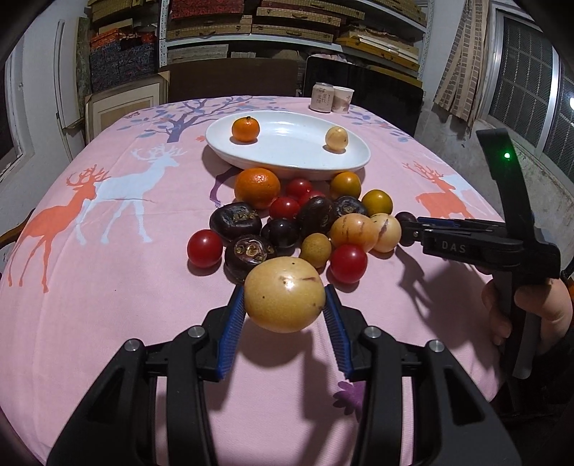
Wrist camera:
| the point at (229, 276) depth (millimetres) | 171 |
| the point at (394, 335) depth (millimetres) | 145 |
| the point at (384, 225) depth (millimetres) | 192 |
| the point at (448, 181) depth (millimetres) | 360 |
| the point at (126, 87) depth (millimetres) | 888 |
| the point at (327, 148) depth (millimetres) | 352 |
